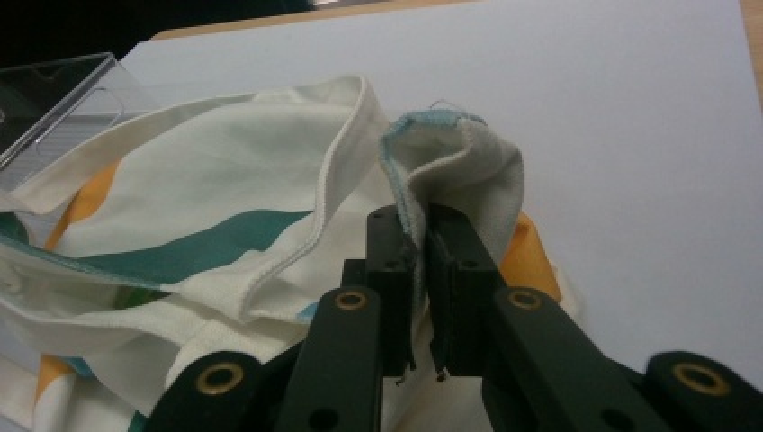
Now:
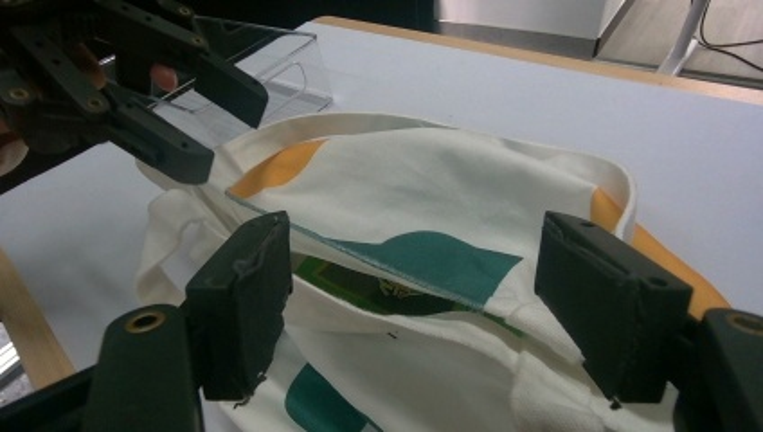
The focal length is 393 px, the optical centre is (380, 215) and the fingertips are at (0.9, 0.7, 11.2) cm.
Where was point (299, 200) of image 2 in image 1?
[107, 226]
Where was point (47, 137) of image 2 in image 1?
out of view
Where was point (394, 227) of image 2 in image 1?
[209, 220]
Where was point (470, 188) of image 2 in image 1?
[269, 154]
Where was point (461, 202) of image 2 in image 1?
[267, 172]
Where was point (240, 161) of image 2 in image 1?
[33, 206]
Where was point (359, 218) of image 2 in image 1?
[171, 223]
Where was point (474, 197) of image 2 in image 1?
[276, 162]
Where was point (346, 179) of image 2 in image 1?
[153, 187]
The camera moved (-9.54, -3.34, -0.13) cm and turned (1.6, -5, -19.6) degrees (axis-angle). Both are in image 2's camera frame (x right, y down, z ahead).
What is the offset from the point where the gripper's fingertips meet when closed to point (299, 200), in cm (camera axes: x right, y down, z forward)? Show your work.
Match in image 1: (107, 226)
Lens distortion: small
Without the rotation = (107, 226) rotated by (-1.6, 5, 19.6) degrees = (164, 154)
Disparity in x = 164 - 299 = -135 px
Pixels from centre = 164 - 380 = -216 px
Depth = (focal length * move right - pixels from centre * move ahead) / disparity = (393 * (-9.54) - (-216) * (-0.13)) / (-135) = (-3749.22 - 28.08) / (-135) = -3777.3 / (-135) = 28.0 cm
Right of the camera = (x - centre x) * depth / focal length = (299 - 380) * 28.0 / 393 = -5.8 cm
Down from the camera = (y - centre y) * depth / focal length = (200 - 215) * 28.0 / 393 = -1.1 cm
From the fingertips = (right, down, depth) - fingertips = (-5.8, -1.1, 28.0) - (0.9, 0.7, 11.2) = (-6.7, -1.8, 16.8) cm
Would closing now pinch that exact spot? no
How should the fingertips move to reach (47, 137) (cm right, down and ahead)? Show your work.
Match in image 1: out of view, so can't triangulate
Depth by eye: about 17.9 cm
Right of the camera: about -15.4 cm
Down from the camera: about -3.6 cm
From the fingertips = (right, down, depth) - fingertips = (-15.4, -3.6, 17.9) - (0.9, 0.7, 11.2) = (-16.3, -4.3, 6.7) cm
Would closing now pinch that exact spot? no
